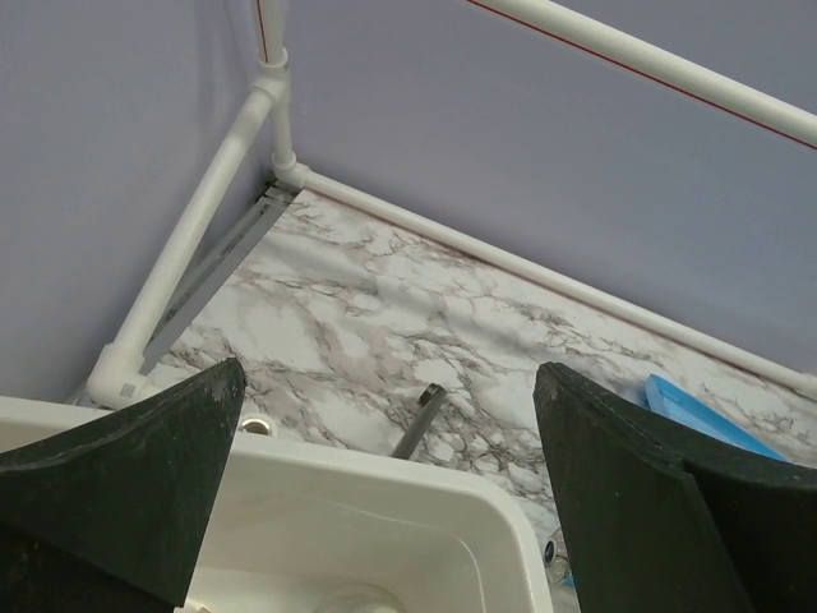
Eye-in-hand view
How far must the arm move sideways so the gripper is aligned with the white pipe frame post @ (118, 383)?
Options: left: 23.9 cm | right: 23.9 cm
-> left: 23.9 cm
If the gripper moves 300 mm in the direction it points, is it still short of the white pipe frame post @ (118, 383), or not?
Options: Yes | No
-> No
